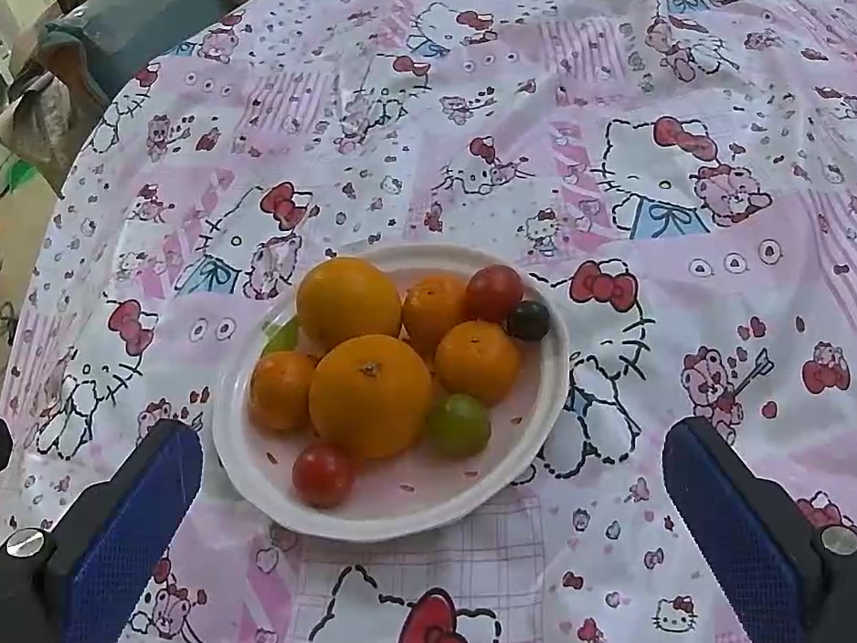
Give me the width of the green tomato at 456,424, please. Roughly is fine.
30mm.
Give me the width of the large orange at 370,404, please. Roughly is fine.
57mm.
Which one is less deep in the scene, the large orange at 370,404 or the cartoon-print cover?
The large orange.
